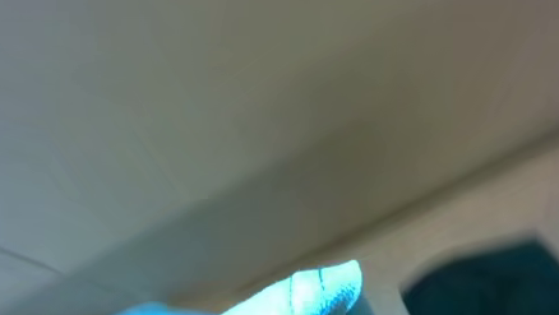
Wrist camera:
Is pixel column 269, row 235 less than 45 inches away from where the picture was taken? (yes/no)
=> Yes.
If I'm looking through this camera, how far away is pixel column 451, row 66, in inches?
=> It's about 15.2 inches away.
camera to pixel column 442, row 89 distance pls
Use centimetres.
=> Its depth is about 40.6 centimetres.
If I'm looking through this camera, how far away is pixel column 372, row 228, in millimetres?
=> Pixel column 372, row 228 sits about 560 millimetres away.
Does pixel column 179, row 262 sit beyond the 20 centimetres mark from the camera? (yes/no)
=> Yes.
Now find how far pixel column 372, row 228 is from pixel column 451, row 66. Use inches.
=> Roughly 10.0 inches.
